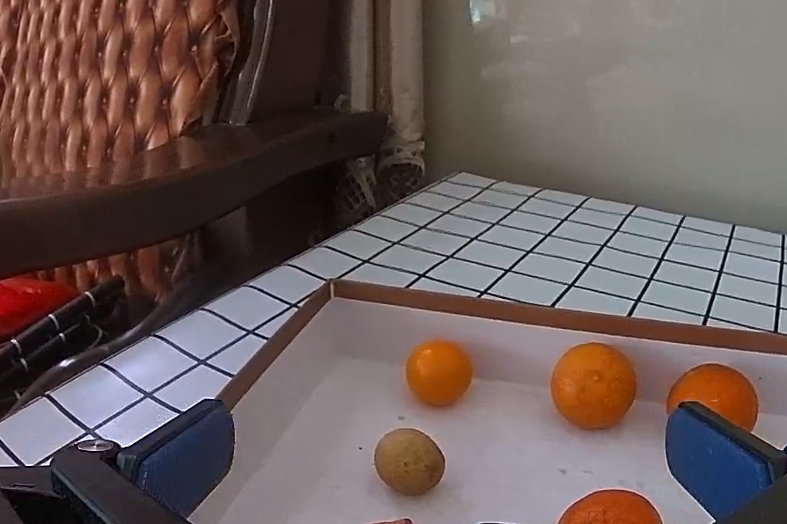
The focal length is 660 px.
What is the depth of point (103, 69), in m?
0.63
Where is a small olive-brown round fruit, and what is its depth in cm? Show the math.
Position in the image: (410, 463)
Edge pixels: (383, 436), (434, 486)
Size in pixels = √((434 − 383)² + (486 − 436)²) = 71 px
Real size ≈ 2.8 cm
Distance from the camera = focal length × real size / size in pixels = 660 × 2.8 / 71 = 26.0 cm
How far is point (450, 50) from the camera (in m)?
0.68
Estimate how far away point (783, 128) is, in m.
0.54
